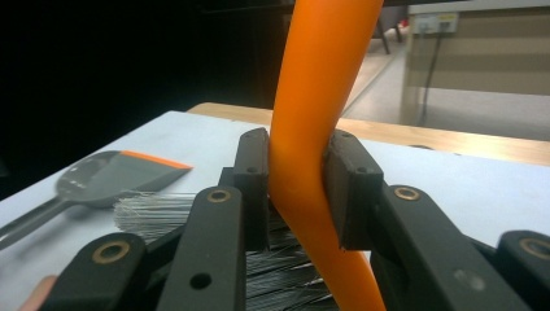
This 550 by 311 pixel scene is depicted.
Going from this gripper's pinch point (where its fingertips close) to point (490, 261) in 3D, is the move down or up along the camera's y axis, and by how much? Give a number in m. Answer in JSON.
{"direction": "down", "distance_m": 0.017}

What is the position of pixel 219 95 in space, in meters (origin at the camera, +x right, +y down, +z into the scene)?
(-0.287, -0.316, 1.483)

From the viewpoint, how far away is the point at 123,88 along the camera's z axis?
1.07 m

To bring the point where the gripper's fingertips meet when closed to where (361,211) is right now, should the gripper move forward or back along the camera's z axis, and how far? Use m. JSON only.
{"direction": "back", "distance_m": 0.034}

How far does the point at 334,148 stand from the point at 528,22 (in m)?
1.49

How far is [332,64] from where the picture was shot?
7.7 cm

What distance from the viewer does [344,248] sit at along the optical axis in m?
0.08

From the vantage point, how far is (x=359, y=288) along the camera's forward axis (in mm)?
97

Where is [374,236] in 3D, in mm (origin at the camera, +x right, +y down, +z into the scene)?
(27, 22, 77)

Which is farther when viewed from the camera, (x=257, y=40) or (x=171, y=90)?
(x=257, y=40)

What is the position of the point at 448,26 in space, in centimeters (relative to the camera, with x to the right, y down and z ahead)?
(78.0, -57.9, 125.7)

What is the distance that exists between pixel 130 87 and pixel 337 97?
1.19 meters

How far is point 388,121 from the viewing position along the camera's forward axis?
1868mm

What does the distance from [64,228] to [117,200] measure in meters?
0.07

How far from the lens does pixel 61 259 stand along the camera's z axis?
32.6cm

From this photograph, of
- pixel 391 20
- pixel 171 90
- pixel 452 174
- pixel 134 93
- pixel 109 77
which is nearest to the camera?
pixel 452 174

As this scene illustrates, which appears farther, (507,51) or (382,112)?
(382,112)

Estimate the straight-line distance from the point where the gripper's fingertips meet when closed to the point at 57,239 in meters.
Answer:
0.39

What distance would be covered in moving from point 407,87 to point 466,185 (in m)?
1.31

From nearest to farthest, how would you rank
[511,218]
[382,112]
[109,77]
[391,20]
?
1. [511,218]
2. [109,77]
3. [382,112]
4. [391,20]

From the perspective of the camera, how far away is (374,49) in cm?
347.1

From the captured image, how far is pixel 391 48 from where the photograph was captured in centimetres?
341.3

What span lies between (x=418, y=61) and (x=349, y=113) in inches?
27.47

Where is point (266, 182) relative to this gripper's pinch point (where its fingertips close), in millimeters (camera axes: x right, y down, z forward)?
(-11, 1, -36)

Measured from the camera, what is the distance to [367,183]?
7.5 cm

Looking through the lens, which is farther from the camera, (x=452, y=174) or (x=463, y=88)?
(x=463, y=88)

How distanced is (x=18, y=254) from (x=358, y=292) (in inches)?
16.81
